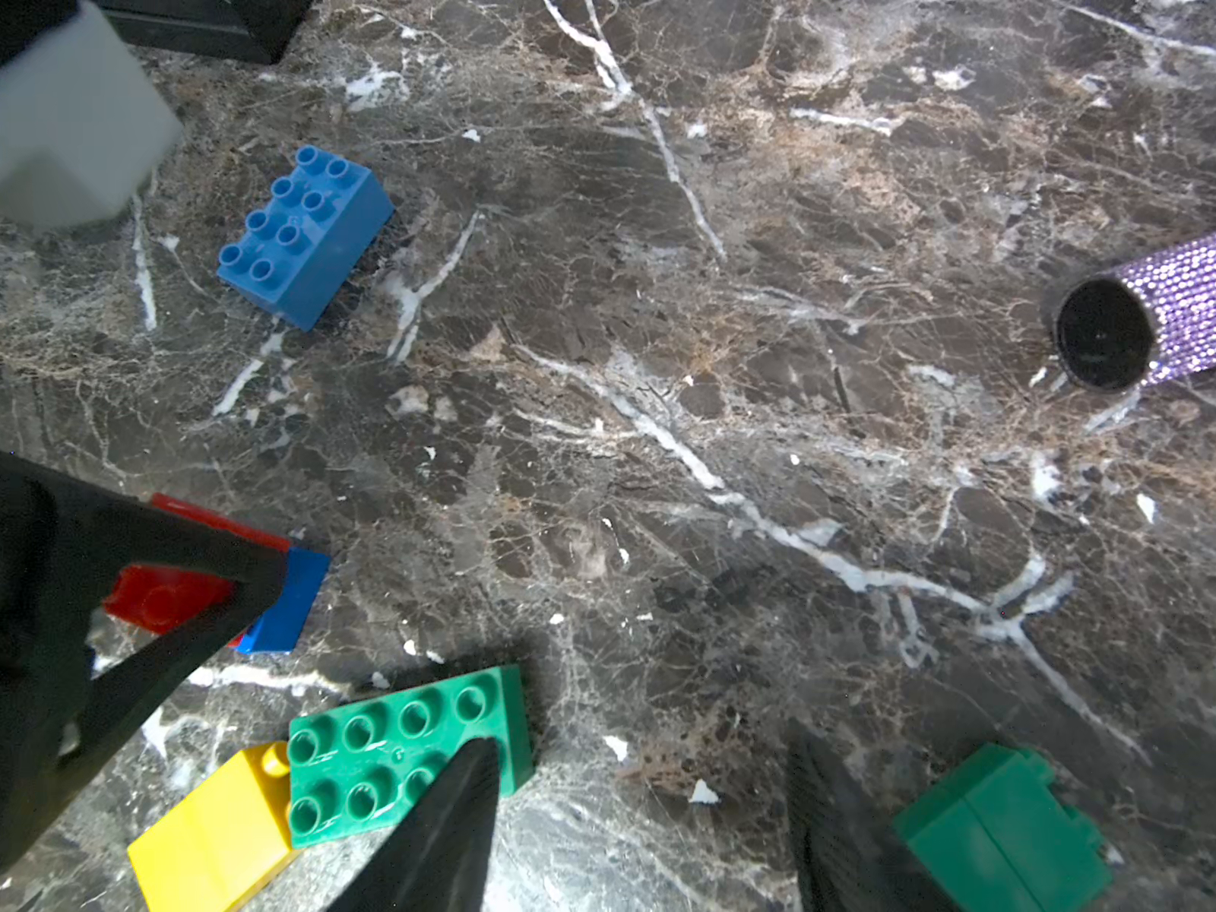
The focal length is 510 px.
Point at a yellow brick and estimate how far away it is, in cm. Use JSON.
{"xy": [213, 850], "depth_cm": 14.8}
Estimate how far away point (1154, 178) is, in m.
0.20
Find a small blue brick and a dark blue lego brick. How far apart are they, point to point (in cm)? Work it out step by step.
Small blue brick: at (304, 242), depth ≈ 19.6 cm
Dark blue lego brick: at (273, 634), depth ≈ 16.8 cm
Difference in the image plane ≈ 13.2 cm
Depth difference = 19.6 − 16.8 = 2.8 cm
Distance = √(difference in the image plane² + depth difference²) = √(13.2² + 2.8²) = 13.5 cm
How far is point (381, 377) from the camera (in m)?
0.20
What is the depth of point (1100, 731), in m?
0.15
